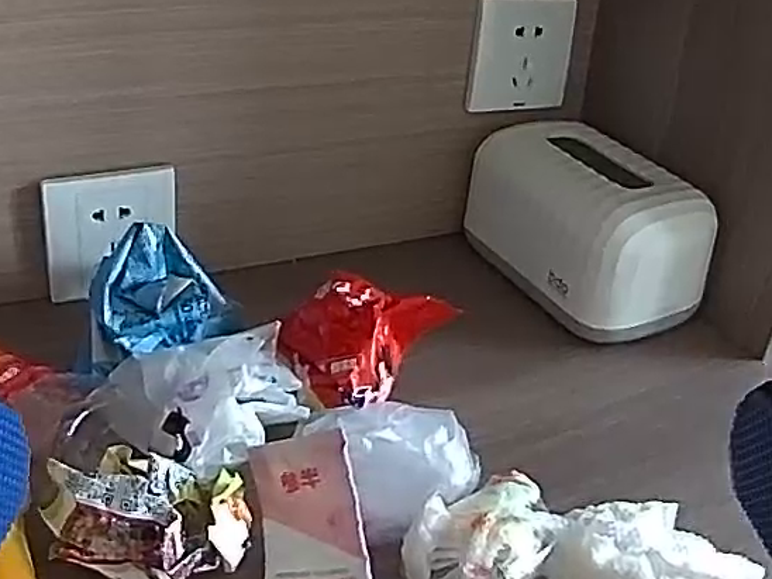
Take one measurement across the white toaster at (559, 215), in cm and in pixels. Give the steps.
Actual size ≈ 18.4 cm
Endpoints: (473, 165), (700, 298)
Size in pixels = √((700 - 473)² + (298 - 165)²) = 263 px
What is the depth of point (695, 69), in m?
0.56
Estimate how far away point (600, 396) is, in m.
0.49
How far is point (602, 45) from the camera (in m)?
0.64
